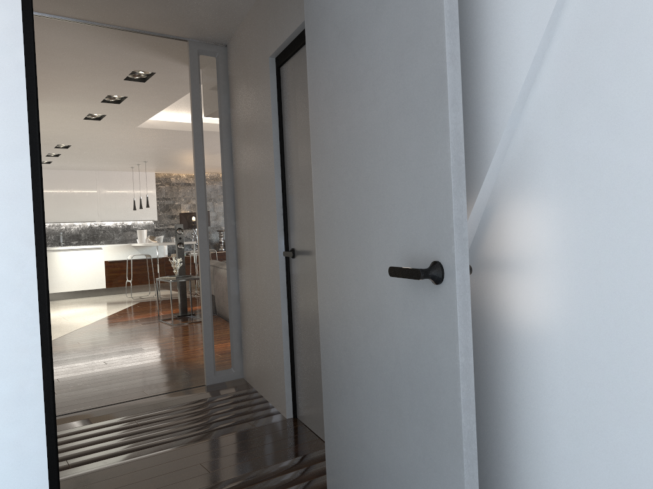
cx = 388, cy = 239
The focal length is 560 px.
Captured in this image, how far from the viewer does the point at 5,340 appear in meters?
1.51

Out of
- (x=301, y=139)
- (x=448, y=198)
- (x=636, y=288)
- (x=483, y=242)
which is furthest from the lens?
(x=301, y=139)

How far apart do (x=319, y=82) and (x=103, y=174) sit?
10.8 m

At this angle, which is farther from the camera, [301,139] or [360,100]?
[301,139]

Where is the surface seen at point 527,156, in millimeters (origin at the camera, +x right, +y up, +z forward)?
(336, 200, 1357)

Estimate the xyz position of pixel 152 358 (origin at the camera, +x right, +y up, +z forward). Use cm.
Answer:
(-213, -108, 505)

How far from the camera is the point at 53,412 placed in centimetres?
160

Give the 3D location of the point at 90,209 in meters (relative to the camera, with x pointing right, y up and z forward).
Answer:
(-5.94, 0.59, 11.19)

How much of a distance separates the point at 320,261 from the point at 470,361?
0.92 meters

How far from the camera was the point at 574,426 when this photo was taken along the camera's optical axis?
1262mm

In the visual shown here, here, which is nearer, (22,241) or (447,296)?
(447,296)

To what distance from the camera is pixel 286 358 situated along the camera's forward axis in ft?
10.7

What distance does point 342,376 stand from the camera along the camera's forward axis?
1989 millimetres

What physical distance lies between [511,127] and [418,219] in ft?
1.09

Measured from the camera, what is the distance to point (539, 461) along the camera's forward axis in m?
1.37

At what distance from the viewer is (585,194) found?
1202 millimetres

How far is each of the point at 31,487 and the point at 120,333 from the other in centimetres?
542

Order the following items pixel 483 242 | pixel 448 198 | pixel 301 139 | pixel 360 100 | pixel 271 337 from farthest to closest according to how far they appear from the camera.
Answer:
pixel 271 337, pixel 301 139, pixel 360 100, pixel 483 242, pixel 448 198

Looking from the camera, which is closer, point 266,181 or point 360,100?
point 360,100

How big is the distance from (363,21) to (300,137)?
134cm

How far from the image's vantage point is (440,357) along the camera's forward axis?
1414mm

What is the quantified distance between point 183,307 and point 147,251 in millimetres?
4360

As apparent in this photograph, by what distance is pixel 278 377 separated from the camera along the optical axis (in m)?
3.36
